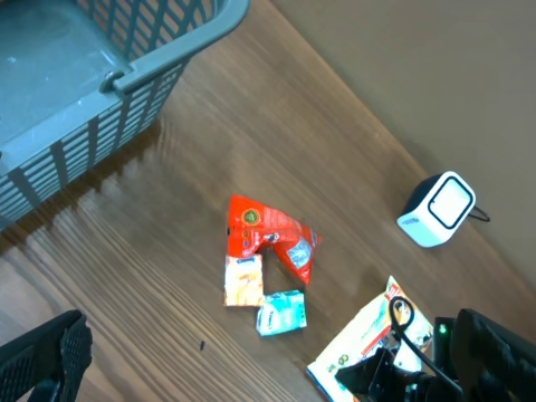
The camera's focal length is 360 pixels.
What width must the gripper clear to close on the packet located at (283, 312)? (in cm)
7.2 cm.
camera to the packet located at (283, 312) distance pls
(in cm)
52.3 cm.
